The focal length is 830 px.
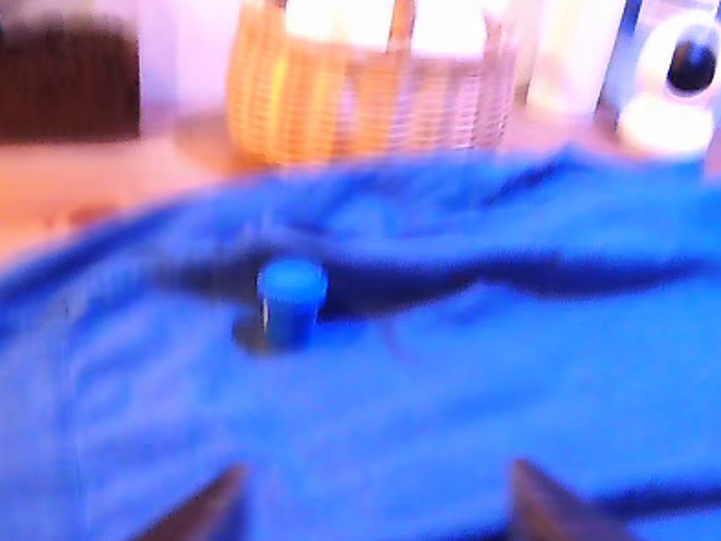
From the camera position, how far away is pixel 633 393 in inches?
17.21

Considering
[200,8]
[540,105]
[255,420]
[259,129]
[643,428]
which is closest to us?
[255,420]

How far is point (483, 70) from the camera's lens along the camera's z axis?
59.2 centimetres

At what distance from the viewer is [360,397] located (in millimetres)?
410

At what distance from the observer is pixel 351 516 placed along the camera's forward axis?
0.336 m

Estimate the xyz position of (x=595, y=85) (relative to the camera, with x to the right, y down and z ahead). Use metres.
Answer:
(0.233, -0.184, 0.838)

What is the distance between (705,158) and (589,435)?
0.464 metres

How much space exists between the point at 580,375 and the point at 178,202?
250 millimetres

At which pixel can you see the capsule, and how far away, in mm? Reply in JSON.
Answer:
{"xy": [288, 299], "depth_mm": 418}

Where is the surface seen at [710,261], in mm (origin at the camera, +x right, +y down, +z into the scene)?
(228, -6, 547)

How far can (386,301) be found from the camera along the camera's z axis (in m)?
0.477

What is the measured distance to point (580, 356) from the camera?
1.523 ft

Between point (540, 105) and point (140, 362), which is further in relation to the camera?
point (540, 105)

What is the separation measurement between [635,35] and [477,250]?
45.6 centimetres

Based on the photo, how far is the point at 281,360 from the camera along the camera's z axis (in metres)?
0.431

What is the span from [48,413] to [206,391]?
71mm

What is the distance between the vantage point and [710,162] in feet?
2.532

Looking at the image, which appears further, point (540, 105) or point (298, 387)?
point (540, 105)
